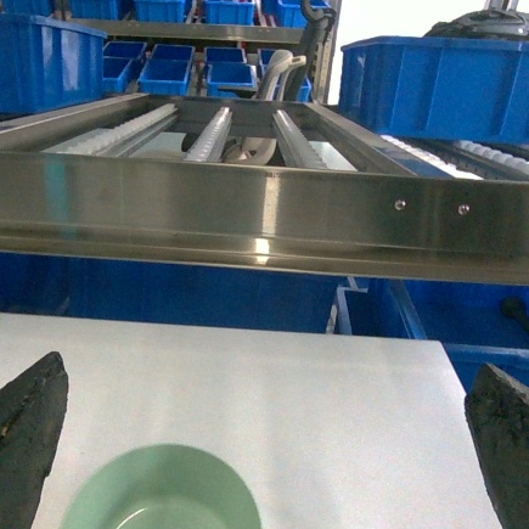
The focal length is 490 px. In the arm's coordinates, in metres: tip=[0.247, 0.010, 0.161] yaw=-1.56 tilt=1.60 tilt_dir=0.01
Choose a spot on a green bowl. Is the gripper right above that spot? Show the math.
Green bowl: at (161, 497)
Where the gripper would land: below the picture
Error right in the picture ~ -0.050 m
Error up in the picture ~ 0.148 m
Picture right, in the arm's axes = (cos(yaw), sin(yaw)) = (cos(-1.56), sin(-1.56)) = (0.011, -1.000)
Picture up, in the arm's axes = (-sin(yaw), cos(yaw)) = (1.000, 0.011)
Move = error right * picture right + error up * picture up = -0.050 * (0.011, -1.000) + 0.148 * (1.000, 0.011) = (0.147, 0.052) m
New position = tip + move = (0.247, 0.010) + (0.147, 0.052) = (0.394, 0.062) m
Length of the move = sqrt(0.147**2 + 0.052**2) = 0.156 m
Lined up (within 0.02 m)? 0.156 >= 0.02, so no
